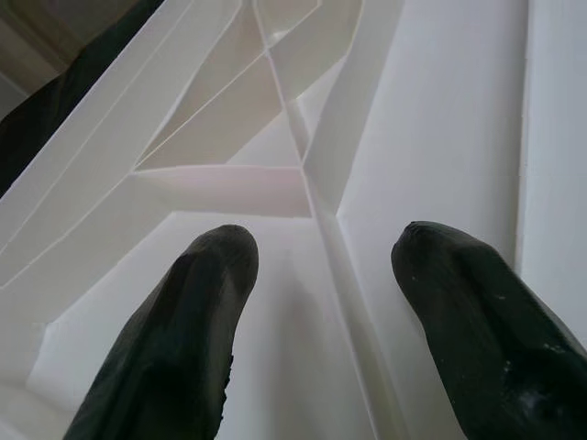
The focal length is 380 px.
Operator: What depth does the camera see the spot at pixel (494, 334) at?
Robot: about 6.1 cm
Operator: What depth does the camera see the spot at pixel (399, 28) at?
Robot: about 19.5 cm
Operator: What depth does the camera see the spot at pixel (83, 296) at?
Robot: about 21.4 cm
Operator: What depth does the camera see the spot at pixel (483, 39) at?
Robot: about 16.4 cm
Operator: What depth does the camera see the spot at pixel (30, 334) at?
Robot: about 20.4 cm
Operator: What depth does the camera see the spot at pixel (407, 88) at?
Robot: about 17.2 cm
